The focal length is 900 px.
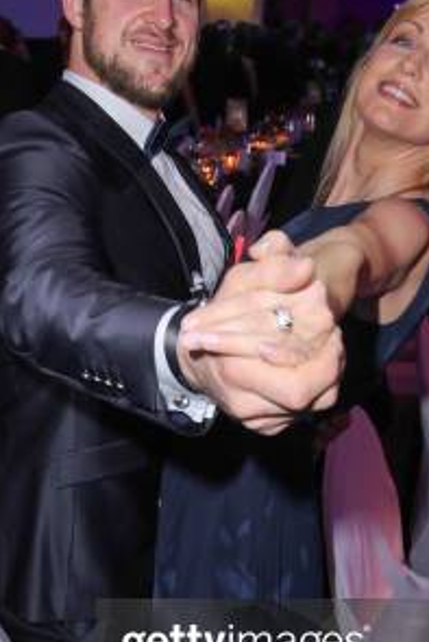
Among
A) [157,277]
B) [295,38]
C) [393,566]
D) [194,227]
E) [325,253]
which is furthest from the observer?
[295,38]

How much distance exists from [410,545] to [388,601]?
85 cm

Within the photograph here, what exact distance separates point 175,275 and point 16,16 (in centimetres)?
1323

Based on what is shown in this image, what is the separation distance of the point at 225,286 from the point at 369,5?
12325 millimetres

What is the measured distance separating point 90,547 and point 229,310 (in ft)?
2.19

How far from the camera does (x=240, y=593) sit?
127cm

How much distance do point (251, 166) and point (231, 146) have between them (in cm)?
21

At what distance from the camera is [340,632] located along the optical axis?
1.90 metres

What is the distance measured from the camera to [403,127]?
1.39 meters

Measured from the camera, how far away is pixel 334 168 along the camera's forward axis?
1.63 m

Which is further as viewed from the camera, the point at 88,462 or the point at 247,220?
the point at 247,220

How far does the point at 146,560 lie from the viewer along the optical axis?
55.3 inches

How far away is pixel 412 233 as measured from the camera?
1.22 m

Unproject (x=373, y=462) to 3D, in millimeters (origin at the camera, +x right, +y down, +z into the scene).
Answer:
(369, 329, 2083)

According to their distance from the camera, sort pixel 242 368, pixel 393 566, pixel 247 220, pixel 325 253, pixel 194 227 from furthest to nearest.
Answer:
pixel 247 220 > pixel 393 566 > pixel 194 227 > pixel 325 253 > pixel 242 368

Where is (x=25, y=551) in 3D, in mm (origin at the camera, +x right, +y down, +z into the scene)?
(-283, 344, 1315)

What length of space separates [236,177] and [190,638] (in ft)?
15.8

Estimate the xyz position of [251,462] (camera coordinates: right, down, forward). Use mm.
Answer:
(51, 196, 1241)

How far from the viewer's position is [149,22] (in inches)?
53.1

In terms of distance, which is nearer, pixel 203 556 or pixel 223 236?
pixel 203 556

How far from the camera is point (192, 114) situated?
20.4ft

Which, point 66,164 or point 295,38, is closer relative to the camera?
point 66,164

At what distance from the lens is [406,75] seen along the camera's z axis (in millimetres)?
1402
